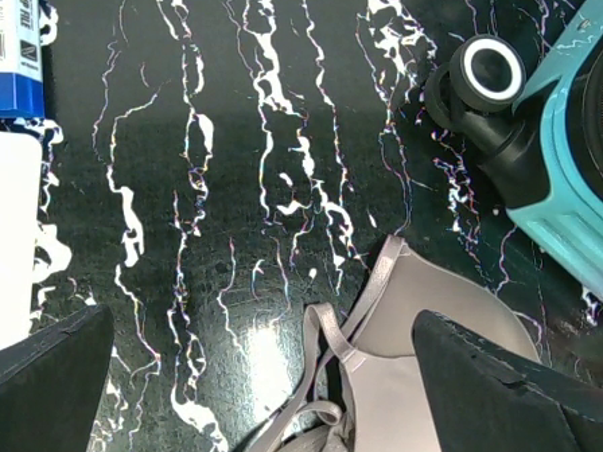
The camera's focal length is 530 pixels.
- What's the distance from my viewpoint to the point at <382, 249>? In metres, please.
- 0.367 m
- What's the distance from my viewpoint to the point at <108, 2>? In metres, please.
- 0.358 m
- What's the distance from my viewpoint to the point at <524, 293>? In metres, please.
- 0.406 m
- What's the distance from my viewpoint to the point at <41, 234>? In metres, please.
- 0.319 m
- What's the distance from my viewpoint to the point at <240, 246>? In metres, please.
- 0.353 m
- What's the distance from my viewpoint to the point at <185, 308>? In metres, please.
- 0.336 m
